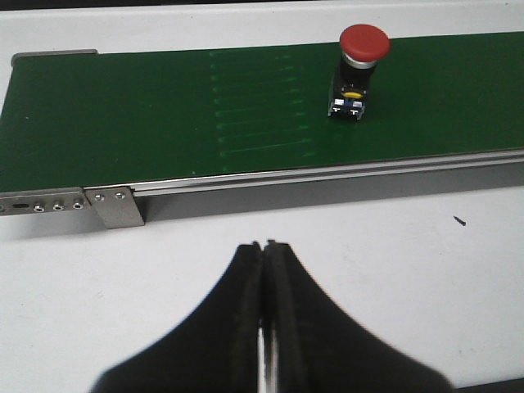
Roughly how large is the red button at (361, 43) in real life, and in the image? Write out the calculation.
Real size ≈ 3.7 cm
Edges: (340, 43), (390, 43)
Apparent size = 390 − 340 = 50 px
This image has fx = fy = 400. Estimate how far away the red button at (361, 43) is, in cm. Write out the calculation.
Distance from the camera = focal length × real size / apparent size = 400 × 3.7 / 50 = 29.6 cm
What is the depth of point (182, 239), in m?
0.367
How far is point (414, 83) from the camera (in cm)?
38.5
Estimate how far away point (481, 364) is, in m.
0.322
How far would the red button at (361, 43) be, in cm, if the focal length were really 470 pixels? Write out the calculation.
Distance from the camera = focal length × real size / apparent size = 470 × 3.7 / 50 = 34.8 cm
